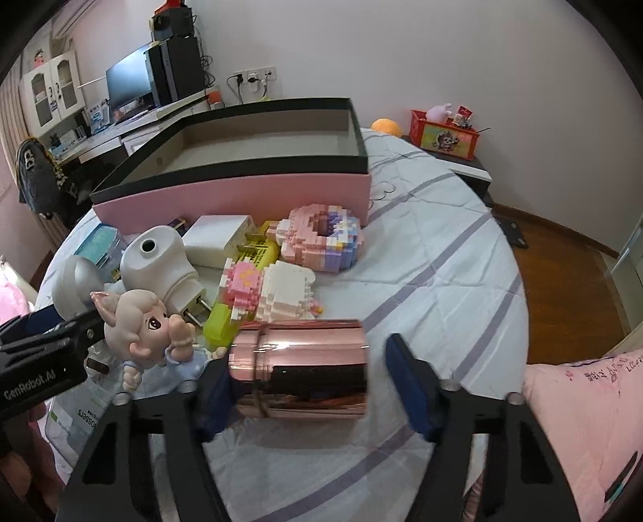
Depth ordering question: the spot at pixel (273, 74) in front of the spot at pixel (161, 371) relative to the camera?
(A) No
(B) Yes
(A) No
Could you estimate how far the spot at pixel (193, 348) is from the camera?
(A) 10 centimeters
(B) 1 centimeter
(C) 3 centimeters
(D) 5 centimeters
(A) 10 centimeters
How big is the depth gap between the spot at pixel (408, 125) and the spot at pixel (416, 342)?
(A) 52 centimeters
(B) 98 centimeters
(B) 98 centimeters
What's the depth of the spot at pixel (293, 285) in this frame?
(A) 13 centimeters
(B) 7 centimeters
(A) 13 centimeters
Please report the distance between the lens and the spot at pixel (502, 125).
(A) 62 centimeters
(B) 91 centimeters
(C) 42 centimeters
(B) 91 centimeters
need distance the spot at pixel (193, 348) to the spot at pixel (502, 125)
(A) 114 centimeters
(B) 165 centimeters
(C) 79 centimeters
(B) 165 centimeters
